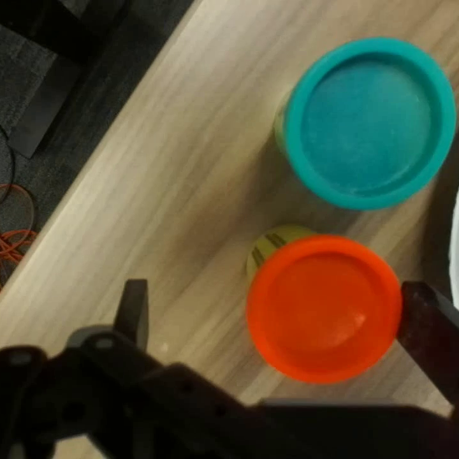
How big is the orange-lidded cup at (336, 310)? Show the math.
Real span ≈ 5.1 cm
Edges: (246, 303), (401, 316)
Span in pixels = √((401 − 246)² + (316 − 303)²) = 156 px
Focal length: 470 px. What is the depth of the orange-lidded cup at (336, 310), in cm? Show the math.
Distance from the camera = focal length × real span ÷ span in pixels = 470 × 5.1 ÷ 156 = 15.4 cm
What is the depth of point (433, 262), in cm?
21.0
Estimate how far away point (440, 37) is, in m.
0.19
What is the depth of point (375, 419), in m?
0.09
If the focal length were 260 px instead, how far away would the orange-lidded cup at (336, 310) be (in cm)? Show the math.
Distance from the camera = focal length × real span ÷ span in pixels = 260 × 5.1 ÷ 156 = 8.5 cm
